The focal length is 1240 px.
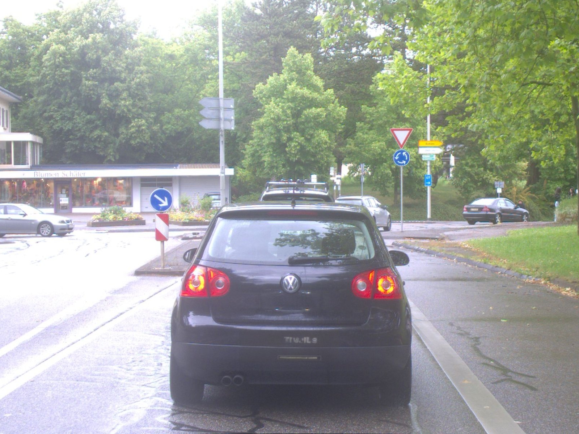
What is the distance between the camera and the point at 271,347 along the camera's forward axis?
8162mm

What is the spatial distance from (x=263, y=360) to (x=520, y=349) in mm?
5217

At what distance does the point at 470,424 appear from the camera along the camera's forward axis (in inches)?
334

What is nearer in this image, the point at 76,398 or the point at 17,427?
the point at 17,427

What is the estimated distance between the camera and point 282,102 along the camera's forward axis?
77.7 meters

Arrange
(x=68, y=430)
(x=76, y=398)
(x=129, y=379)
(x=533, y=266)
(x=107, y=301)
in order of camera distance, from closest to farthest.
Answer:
(x=68, y=430), (x=76, y=398), (x=129, y=379), (x=107, y=301), (x=533, y=266)

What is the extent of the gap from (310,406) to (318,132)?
7072 cm

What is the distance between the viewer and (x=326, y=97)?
79664 millimetres

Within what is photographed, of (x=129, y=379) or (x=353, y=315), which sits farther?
(x=129, y=379)

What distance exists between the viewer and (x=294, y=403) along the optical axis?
9.08m

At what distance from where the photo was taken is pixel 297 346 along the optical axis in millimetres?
8160

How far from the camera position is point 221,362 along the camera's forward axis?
27.1 feet

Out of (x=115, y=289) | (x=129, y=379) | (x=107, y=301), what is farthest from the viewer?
(x=115, y=289)

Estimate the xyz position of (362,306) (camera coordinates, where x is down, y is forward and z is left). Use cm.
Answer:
(60, 832, -49)

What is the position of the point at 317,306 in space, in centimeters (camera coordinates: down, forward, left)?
(59, 825, -19)

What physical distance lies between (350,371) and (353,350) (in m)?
0.15

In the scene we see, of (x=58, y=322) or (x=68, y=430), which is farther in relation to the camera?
(x=58, y=322)

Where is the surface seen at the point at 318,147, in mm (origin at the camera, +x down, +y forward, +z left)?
(-4357, 78579, -1832)

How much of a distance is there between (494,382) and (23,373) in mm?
4012

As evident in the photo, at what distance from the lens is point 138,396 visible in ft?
30.9

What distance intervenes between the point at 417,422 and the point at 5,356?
15.2ft

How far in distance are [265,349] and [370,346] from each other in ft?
2.31

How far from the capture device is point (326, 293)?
8199 millimetres
